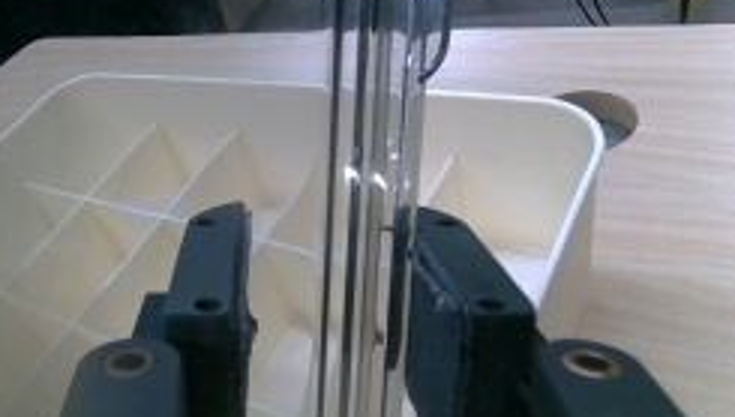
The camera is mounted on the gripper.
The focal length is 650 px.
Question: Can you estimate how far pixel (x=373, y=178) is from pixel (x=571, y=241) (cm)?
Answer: ~13.4 cm

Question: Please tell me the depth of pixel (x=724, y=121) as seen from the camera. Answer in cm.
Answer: ~32.0 cm

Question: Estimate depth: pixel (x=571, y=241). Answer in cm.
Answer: ~20.5 cm

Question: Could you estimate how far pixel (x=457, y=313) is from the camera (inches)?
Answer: ~3.2 in

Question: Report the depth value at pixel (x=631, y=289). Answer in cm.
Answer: ~26.7 cm

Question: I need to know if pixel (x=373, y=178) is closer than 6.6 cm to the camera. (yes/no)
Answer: no

